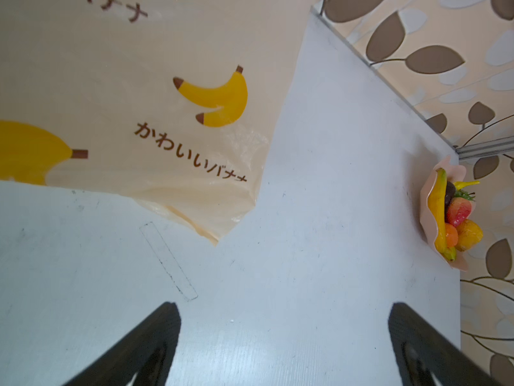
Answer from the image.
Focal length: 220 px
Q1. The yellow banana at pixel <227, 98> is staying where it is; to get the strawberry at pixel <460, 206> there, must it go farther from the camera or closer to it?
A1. closer

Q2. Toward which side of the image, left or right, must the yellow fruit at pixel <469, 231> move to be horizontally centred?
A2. left

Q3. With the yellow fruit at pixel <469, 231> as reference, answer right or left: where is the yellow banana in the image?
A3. left

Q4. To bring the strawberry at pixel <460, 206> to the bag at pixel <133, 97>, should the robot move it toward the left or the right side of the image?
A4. left

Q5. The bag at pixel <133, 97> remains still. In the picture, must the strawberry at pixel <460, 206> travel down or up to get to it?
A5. up

